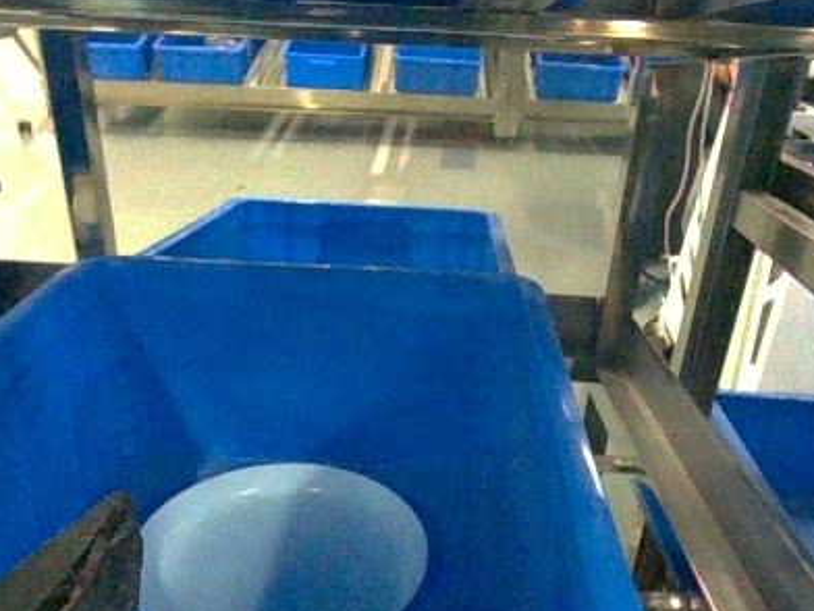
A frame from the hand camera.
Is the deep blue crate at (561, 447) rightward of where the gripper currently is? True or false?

True.

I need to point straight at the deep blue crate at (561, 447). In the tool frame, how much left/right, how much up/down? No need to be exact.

Right 58 millimetres, down 167 millimetres.

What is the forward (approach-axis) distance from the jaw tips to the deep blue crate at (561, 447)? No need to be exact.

~234 millimetres.

